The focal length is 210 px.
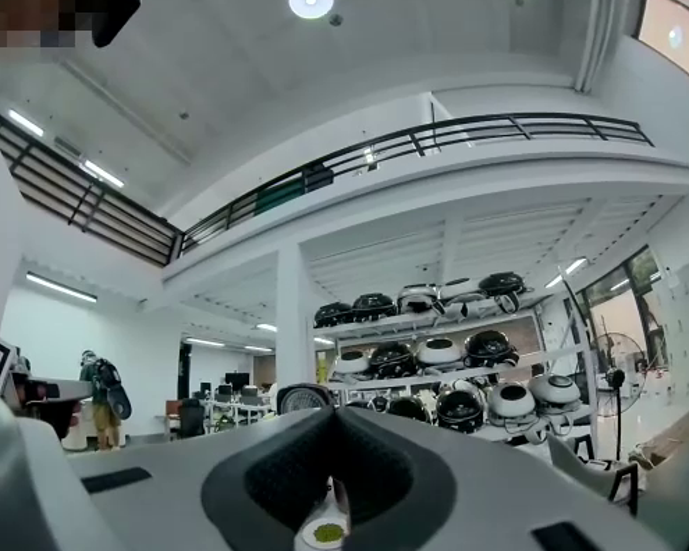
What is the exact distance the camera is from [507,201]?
1535 mm

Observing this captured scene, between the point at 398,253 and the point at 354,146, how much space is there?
146.7 centimetres

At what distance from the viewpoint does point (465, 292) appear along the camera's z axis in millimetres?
1319

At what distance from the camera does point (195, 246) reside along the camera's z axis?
306.2 centimetres

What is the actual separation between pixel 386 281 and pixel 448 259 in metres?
1.084

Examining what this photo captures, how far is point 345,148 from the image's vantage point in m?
2.531

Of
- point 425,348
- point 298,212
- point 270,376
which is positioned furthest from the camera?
point 270,376

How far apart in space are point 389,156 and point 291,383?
2.445 m

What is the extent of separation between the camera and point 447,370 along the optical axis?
1189 millimetres

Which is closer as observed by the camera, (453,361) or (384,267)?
(453,361)

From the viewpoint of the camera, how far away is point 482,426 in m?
1.063

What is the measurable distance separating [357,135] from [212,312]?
16.244 feet

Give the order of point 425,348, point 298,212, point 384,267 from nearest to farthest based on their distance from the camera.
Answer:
point 425,348, point 298,212, point 384,267

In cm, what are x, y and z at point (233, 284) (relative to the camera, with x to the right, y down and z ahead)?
(-172.8, 11.0, 303.6)

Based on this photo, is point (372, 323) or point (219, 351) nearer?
point (372, 323)

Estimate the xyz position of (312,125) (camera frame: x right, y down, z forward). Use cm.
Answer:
(-52.1, -260.7, 331.6)

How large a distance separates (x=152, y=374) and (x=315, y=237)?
172.67 inches

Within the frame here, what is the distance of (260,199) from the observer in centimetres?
277.6

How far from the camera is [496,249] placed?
2705mm

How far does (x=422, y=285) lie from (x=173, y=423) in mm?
4778

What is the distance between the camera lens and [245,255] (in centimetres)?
210.3

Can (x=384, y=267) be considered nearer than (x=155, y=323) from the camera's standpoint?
Yes

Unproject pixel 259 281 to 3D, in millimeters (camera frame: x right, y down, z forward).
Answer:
(-1280, 77, 3045)
